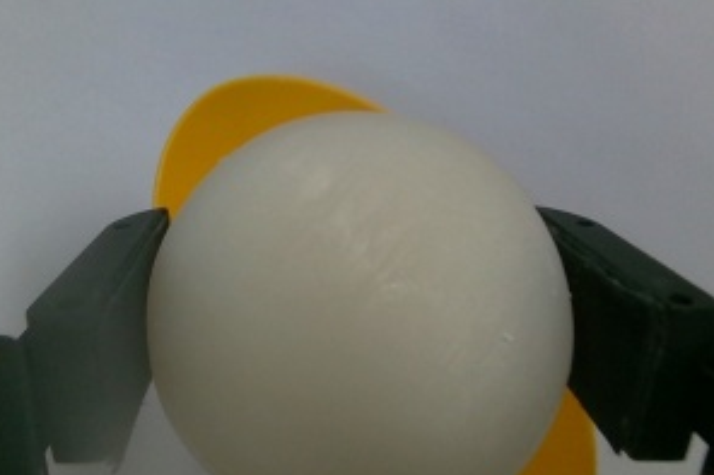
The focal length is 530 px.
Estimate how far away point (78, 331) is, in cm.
6.4
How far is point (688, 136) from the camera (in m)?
0.176
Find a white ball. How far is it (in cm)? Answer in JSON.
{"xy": [360, 309], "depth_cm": 6.6}
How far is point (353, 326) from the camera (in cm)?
6.5
